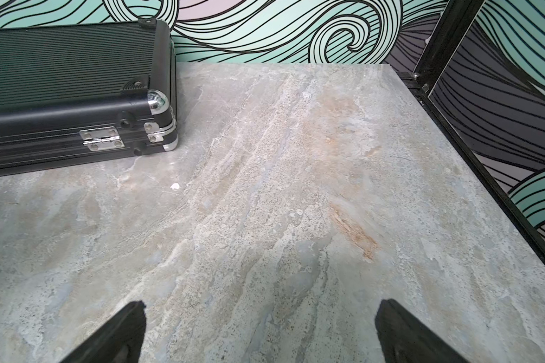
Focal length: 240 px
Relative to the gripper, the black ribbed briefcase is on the left.
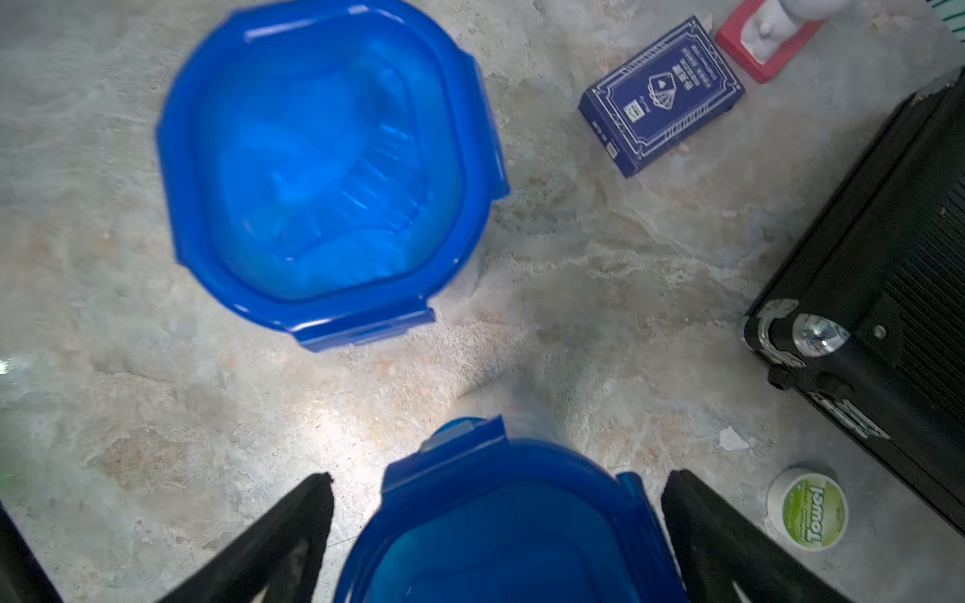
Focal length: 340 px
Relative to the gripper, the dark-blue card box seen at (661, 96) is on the right.
